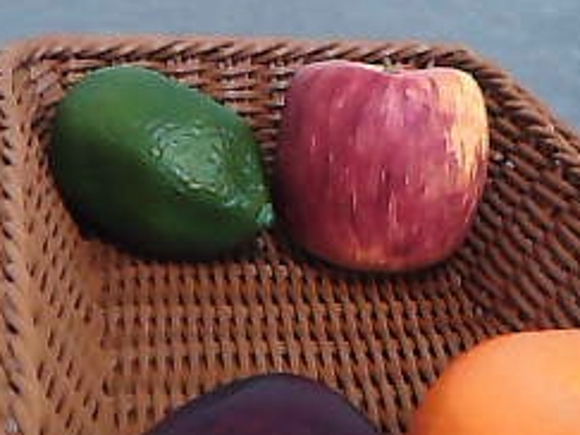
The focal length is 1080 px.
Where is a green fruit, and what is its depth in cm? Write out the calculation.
Position in the image: (153, 161)
Edges: (56, 115), (270, 222)
Span in pixels = sqrt((270 - 56)^2 + (222 - 115)^2) = 239 px
Physical span: about 8.1 cm
Depth = focal length * physical span / span in pixels = 1080 * 8.1 / 239 = 36.6 cm
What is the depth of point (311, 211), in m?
0.355
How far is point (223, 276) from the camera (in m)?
0.371
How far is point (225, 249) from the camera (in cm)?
36.4
